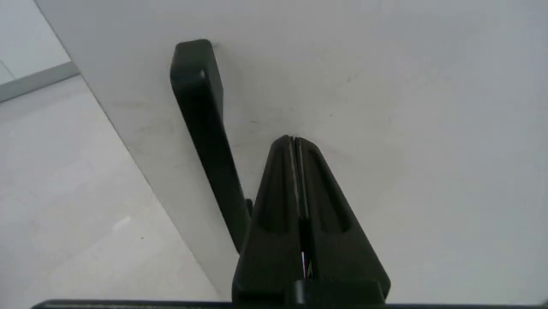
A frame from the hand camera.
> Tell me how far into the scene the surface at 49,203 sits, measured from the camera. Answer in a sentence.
The distance between the lens and the surface at 49,203 is 107.6 cm.
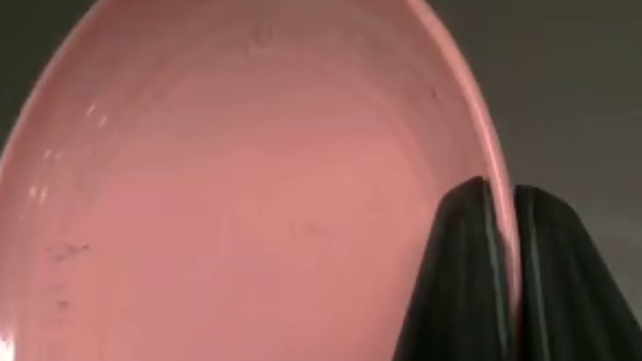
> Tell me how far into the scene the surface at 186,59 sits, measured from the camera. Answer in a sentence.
The distance between the lens and the surface at 186,59 is 17.5 cm.
